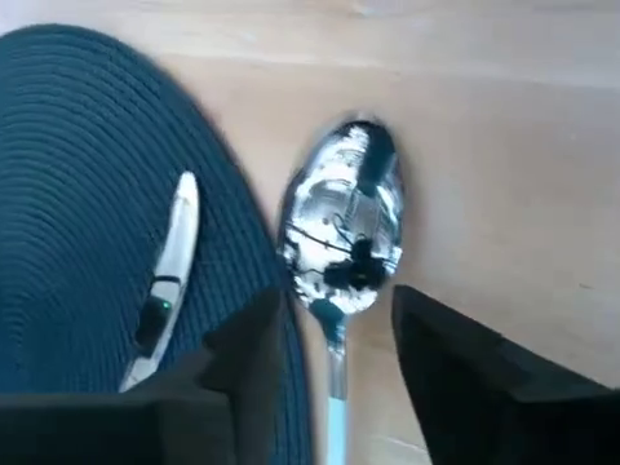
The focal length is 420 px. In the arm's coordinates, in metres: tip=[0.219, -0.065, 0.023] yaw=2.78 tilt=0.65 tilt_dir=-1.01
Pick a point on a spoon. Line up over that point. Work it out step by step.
Spoon: pixel (342, 233)
Where the gripper would land: (362, 299)
Offset right in the image: about -0.005 m
Offset up in the image: about 0.019 m
Image right, in the arm's axes = (cos(yaw), sin(yaw)) = (cos(2.78), sin(2.78)) = (-0.935, 0.354)
Image up, in the arm's axes = (-sin(yaw), cos(yaw)) = (-0.354, -0.935)
Move = offset right * image right + offset up * image up = -0.005 * (-0.935, 0.354) + 0.019 * (-0.354, -0.935) = (-0.002, -0.020) m
Goal = tip + move = (0.219, -0.065) + (-0.002, -0.020) = (0.217, -0.085) m
Length of the move = sqrt((-0.002)^2 + (-0.020)^2) = 0.02010 m
Already lined up (within 0.02 m)? 0.02010 >= 0.02, so no
